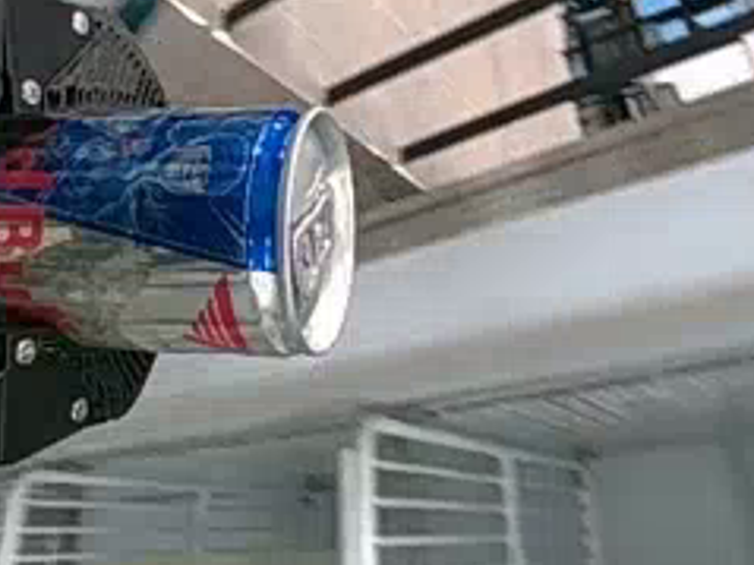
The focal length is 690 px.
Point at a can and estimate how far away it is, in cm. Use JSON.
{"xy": [146, 231], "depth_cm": 12.4}
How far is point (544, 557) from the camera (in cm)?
46.4
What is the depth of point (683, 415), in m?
0.421
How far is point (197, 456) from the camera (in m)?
0.461
